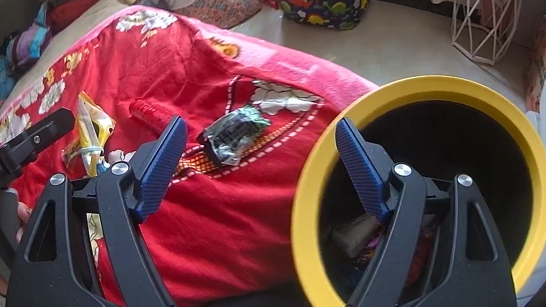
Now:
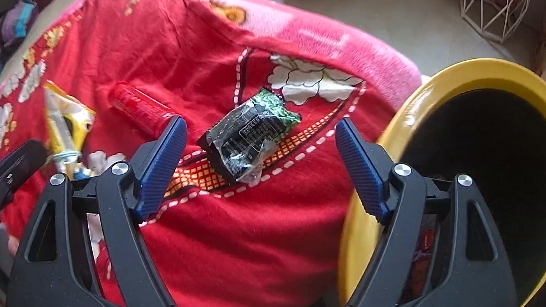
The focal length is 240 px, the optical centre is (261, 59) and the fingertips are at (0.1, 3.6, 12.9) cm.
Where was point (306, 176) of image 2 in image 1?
[273, 163]
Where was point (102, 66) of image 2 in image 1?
[122, 87]
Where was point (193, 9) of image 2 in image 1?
[198, 45]
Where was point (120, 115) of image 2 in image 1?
[139, 122]
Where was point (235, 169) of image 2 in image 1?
[222, 156]
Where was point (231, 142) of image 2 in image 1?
[220, 137]
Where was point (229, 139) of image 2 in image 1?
[219, 135]
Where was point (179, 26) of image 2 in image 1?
[187, 58]
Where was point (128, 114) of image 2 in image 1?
[145, 121]
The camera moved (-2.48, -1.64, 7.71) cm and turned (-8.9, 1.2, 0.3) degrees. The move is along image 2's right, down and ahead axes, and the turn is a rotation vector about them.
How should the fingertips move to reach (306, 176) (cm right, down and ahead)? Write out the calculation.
In image 1: (273, 163)
Lens distortion: noticeable, but triangulation still works here
Corrected for the turn = (273, 163) rotated by (8.9, -1.2, -0.3) degrees = (268, 121)
Shift in y = 121 - 176 = -55 px
Pixels from centre = 121 - 59 = 62 px
Depth = (focal length * move down - pixels from centre * move ahead) / shift = (240 * (-1.64) - 62 * 7.71) / (-55) = (-393.6 - 478.02) / (-55) = -871.62 / (-55) = 15.8 cm
Right of the camera ≈ 3.3 cm
Down from the camera ≈ 8.5 cm
From the fingertips = (right, down, depth) - fingertips = (3.3, 8.5, 15.8) - (0.1, 3.6, 12.9) = (3.2, 4.9, 2.9) cm
Between the fingers? no
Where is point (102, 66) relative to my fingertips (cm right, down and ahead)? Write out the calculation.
In image 1: (122, 87)
Lens distortion: too large to triangulate
Estimated depth ≈ 27.4 cm
Right of the camera ≈ -21.7 cm
Down from the camera ≈ 1.0 cm
From the fingertips = (right, down, depth) - fingertips = (-21.7, 1.0, 27.4) - (0.1, 3.6, 12.9) = (-21.8, -2.6, 14.5) cm
Between the fingers? no
